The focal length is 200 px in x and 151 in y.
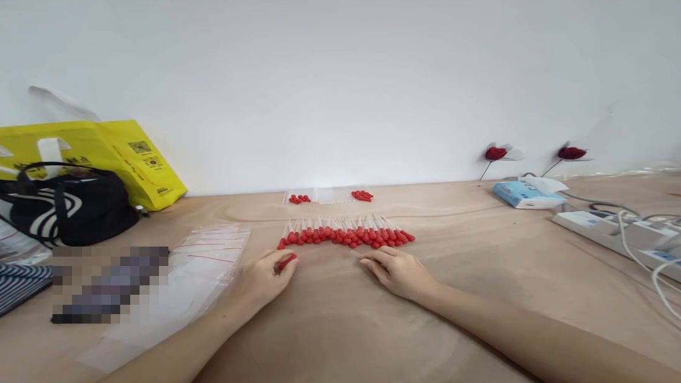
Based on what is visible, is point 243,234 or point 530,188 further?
point 530,188

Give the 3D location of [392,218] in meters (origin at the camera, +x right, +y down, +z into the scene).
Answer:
(0.126, 0.087, 0.475)

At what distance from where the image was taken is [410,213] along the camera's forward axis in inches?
19.58

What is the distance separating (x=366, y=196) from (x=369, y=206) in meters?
0.052

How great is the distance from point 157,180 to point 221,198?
184 mm

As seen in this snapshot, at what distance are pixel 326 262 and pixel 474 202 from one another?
47.2 cm

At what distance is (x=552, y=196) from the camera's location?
49.1 cm

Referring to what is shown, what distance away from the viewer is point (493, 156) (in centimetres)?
61.9

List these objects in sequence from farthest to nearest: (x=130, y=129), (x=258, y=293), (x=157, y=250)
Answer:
(x=130, y=129), (x=157, y=250), (x=258, y=293)

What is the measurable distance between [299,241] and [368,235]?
0.138m

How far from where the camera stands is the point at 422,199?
0.573m

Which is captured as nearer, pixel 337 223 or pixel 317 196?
pixel 337 223

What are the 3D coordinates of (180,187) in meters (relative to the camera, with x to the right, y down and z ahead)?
(-0.512, -0.017, 0.624)

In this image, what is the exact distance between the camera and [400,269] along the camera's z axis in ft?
0.867

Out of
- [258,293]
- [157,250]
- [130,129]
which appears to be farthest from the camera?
[130,129]

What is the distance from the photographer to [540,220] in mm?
461

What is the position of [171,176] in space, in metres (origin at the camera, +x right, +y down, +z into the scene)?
(-0.519, -0.061, 0.604)

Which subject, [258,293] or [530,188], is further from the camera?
[530,188]

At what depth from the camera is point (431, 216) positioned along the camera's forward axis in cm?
48.2

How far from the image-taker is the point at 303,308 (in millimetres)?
266

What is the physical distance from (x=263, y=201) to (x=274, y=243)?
23.3cm

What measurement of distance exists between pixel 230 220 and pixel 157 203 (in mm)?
246

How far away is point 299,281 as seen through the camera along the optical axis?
305 millimetres
